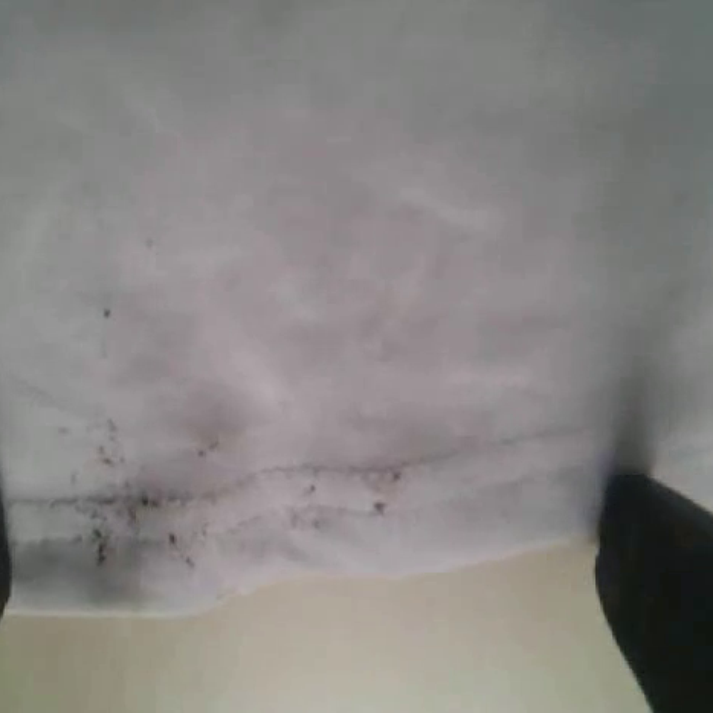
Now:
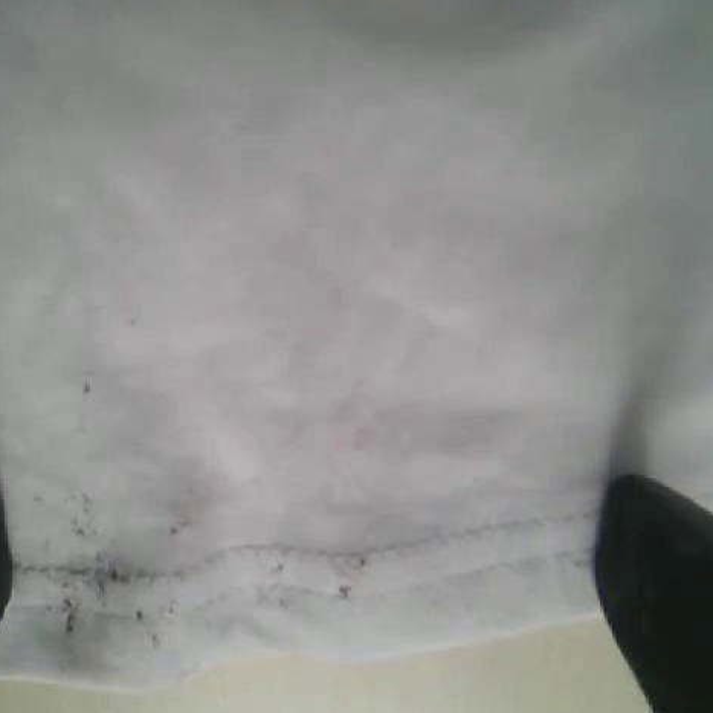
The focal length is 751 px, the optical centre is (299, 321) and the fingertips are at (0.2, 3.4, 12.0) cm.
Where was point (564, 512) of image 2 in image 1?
[596, 419]
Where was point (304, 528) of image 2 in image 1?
[335, 446]
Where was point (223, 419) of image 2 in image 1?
[247, 337]
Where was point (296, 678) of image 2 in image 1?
[335, 596]
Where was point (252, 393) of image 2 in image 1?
[275, 309]
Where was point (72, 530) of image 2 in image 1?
[99, 459]
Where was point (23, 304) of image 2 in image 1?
[33, 229]
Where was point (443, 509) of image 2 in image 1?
[475, 420]
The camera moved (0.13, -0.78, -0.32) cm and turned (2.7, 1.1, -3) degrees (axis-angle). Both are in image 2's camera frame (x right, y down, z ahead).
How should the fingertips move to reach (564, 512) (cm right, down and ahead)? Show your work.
In image 1: (596, 419)
Lens distortion: small
Without the rotation = (596, 419) rotated by (-2.7, -1.1, 3) degrees = (575, 469)
Parallax in y = 469 - 512 = -43 px
Pixels from centre = 469 - 321 = 148 px
Depth = (focal length * move down - pixels from centre * move ahead) / parallax = (751 * (-0.78) - 148 * (-0.32)) / (-43) = (-585.78 - (-47.36)) / (-43) = -538.42 / (-43) = 12.5 cm
Right of the camera = (x - centre x) * depth / focal length = (564 - 299) * 12.5 / 751 = 4.4 cm
Down from the camera = (y - centre y) * depth / focal length = (512 - 321) * 12.5 / 751 = 3.2 cm
From the fingertips = (right, down, depth) - fingertips = (4.4, 3.2, 12.5) - (0.2, 3.4, 12.0) = (4.2, -0.2, 0.5) cm
Between the fingers? maybe
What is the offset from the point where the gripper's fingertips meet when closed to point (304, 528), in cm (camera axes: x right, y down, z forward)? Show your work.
In image 1: (335, 446)
Lens distortion: small
Without the rotation = (335, 446) rotated by (-2.7, -1.1, 3) degrees = (313, 484)
Parallax in y = 484 - 528 = -44 px
Pixels from centre = 484 - 321 = 163 px
Depth = (focal length * move down - pixels from centre * move ahead) / parallax = (751 * (-0.78) - 163 * (-0.32)) / (-44) = (-585.78 - (-52.16)) / (-44) = -533.62 / (-44) = 12.1 cm
Right of the camera = (x - centre x) * depth / focal length = (304 - 299) * 12.1 / 751 = 0.1 cm
Down from the camera = (y - centre y) * depth / focal length = (528 - 321) * 12.1 / 751 = 3.3 cm
From the fingertips = (right, down, depth) - fingertips = (0.1, 3.3, 12.1) - (0.2, 3.4, 12.0) = (-0.1, -0.1, 0.1) cm
Between the fingers? yes
